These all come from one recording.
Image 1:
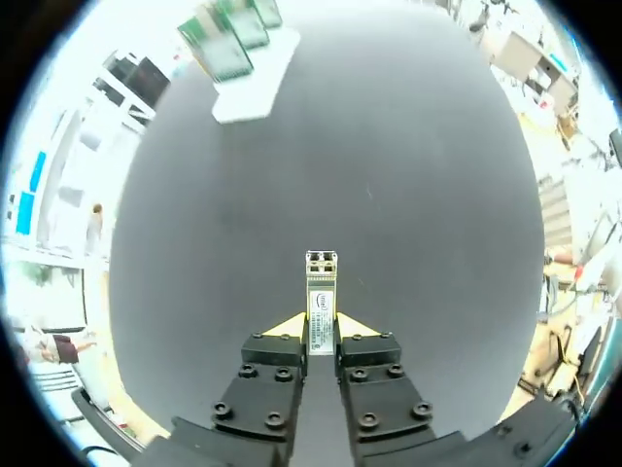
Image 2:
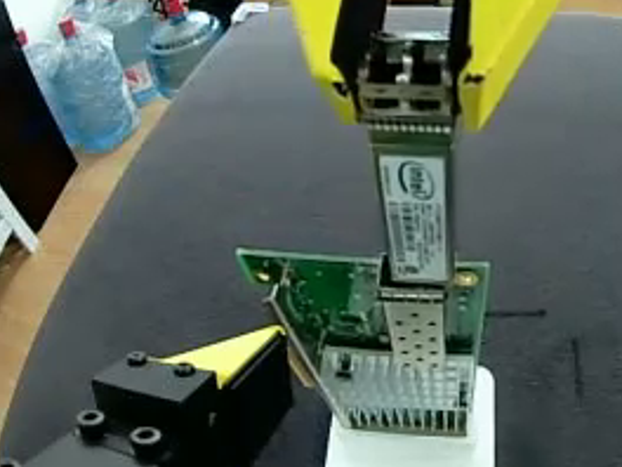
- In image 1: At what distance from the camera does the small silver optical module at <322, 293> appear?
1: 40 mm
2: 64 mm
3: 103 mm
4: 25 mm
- 3
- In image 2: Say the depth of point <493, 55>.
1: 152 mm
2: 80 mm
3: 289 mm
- 2
